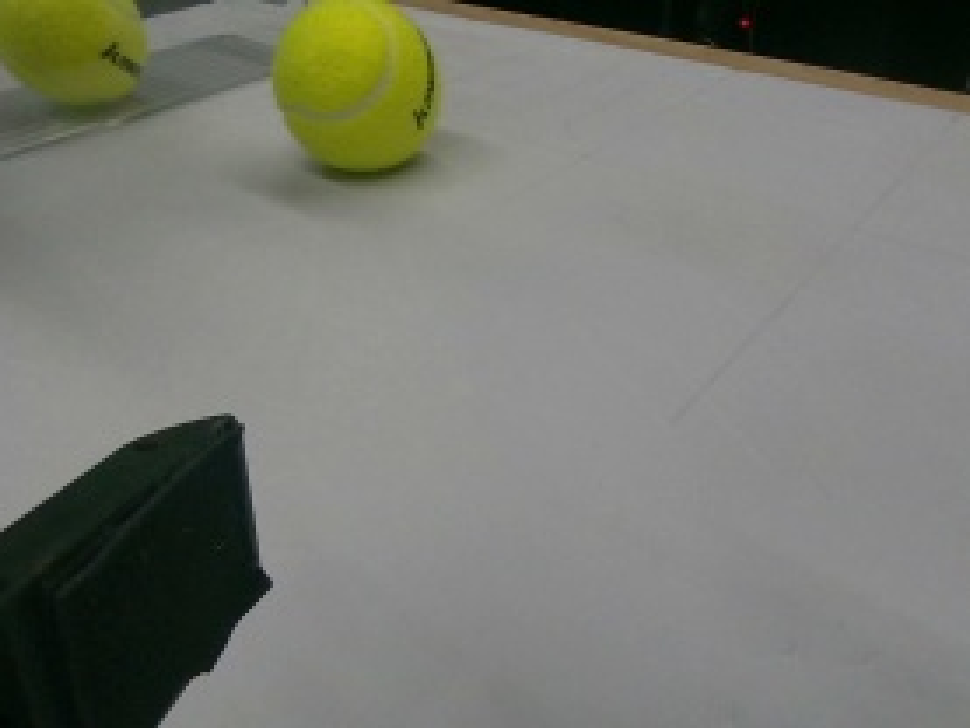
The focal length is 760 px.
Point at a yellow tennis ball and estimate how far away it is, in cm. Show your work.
Position in the image: (355, 85)
Opposite edges: (274, 87), (439, 87)
Size in the image = 439 - 274 = 165 px
Real size: about 6.2 cm
Distance = focal length * real size / size in the image = 760 * 6.2 / 165 = 28.6 cm
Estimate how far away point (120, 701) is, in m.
0.064
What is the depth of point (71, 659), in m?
0.059
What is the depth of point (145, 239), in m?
0.277
